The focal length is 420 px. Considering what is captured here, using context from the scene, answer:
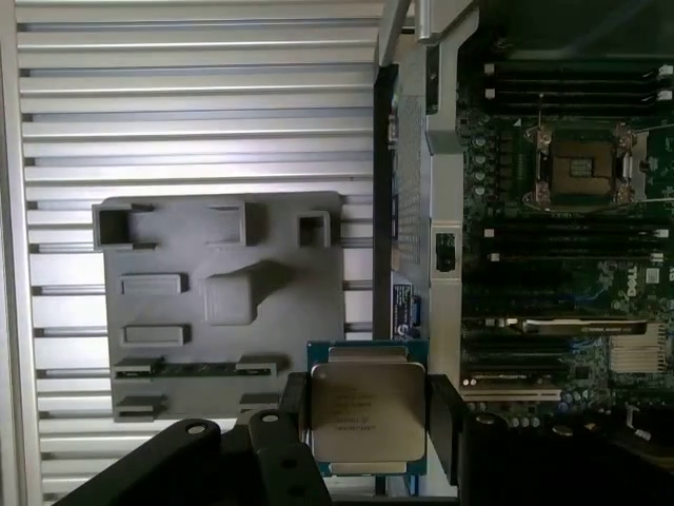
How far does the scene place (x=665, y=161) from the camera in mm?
361

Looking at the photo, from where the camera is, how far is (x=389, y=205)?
1.183 ft

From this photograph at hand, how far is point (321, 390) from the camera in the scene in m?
0.14

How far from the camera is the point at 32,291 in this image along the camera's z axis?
379 mm

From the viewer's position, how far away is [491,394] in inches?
14.30

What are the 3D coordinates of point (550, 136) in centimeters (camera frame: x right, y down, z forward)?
(18.4, -10.4, 35.4)

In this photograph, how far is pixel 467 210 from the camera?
14.25 inches

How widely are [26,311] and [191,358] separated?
0.524 ft

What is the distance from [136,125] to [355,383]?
33.8cm

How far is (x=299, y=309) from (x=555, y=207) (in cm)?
24.4

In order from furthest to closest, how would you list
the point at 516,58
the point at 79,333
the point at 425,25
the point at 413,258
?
the point at 79,333 → the point at 516,58 → the point at 413,258 → the point at 425,25

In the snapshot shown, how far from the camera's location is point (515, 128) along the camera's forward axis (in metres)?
0.36

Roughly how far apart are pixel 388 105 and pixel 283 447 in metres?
0.32

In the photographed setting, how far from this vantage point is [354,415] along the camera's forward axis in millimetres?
140

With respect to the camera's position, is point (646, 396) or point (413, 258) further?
point (646, 396)

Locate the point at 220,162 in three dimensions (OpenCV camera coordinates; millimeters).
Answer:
(-105, -86, 374)

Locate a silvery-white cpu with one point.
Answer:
(368, 405)

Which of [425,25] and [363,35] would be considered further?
[363,35]
